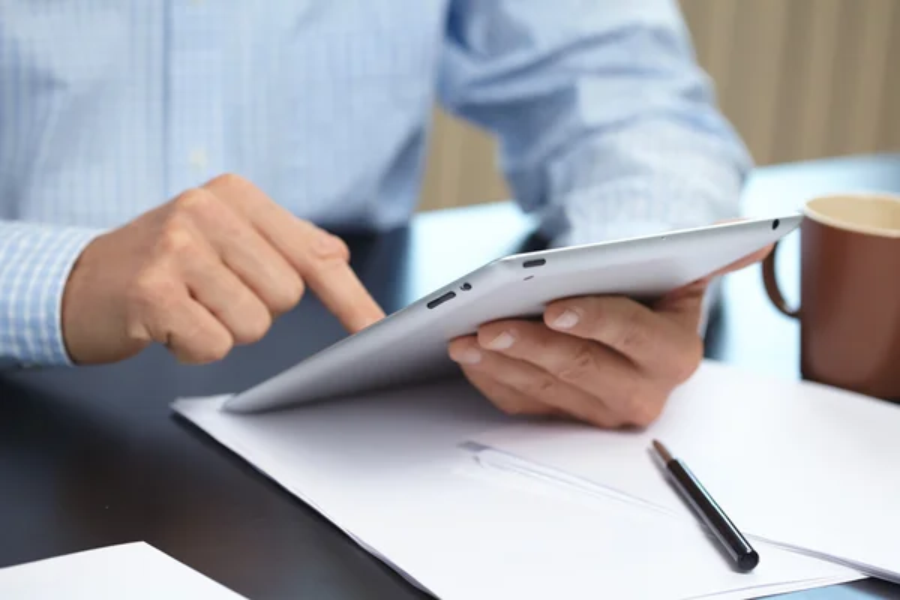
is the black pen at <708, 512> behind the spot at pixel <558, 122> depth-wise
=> no
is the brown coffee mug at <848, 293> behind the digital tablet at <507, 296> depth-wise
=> yes
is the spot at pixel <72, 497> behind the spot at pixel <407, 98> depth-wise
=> no
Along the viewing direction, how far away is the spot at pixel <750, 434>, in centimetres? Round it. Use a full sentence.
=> The z-distance from the camera to the spot at pixel <750, 434> is 90 centimeters.
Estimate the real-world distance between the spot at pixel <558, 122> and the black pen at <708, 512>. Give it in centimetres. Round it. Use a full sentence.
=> The spot at pixel <558, 122> and the black pen at <708, 512> are 56 centimeters apart.
